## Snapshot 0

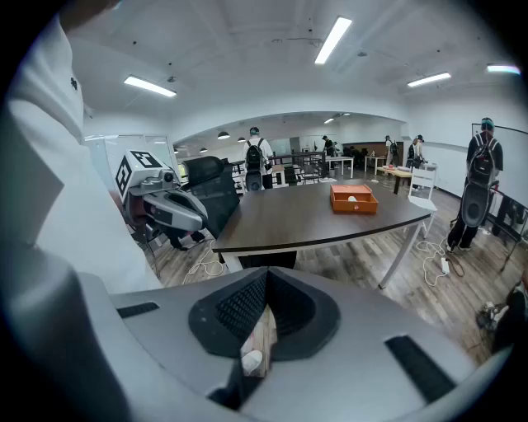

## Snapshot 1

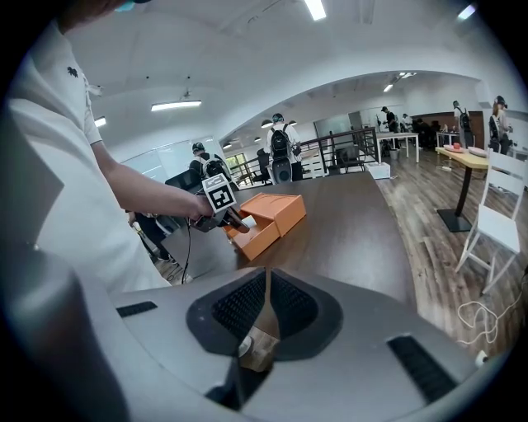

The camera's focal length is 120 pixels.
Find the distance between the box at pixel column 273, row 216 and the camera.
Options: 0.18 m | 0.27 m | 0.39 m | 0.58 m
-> 0.39 m
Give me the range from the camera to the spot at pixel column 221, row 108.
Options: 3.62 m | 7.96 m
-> 3.62 m
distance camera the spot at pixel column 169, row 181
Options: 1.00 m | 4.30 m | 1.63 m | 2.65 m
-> 1.00 m
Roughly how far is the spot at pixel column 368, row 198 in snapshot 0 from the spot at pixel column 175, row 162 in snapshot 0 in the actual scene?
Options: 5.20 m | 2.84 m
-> 5.20 m
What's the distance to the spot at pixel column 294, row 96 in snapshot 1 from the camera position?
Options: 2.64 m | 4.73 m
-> 2.64 m
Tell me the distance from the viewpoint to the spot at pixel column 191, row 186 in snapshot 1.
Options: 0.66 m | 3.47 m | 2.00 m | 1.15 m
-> 1.15 m
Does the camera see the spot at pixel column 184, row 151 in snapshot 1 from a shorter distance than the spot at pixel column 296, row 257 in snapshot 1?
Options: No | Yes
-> No
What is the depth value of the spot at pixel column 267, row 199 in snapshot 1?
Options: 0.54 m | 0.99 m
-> 0.54 m
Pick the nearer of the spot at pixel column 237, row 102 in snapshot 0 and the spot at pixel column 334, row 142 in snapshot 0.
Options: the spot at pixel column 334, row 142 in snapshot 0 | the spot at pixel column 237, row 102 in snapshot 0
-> the spot at pixel column 237, row 102 in snapshot 0
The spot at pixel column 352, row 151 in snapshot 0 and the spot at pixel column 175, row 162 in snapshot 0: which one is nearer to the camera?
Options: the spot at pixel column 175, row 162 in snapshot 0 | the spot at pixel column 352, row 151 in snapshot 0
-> the spot at pixel column 175, row 162 in snapshot 0
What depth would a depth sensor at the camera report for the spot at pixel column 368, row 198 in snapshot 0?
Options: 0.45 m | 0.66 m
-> 0.66 m
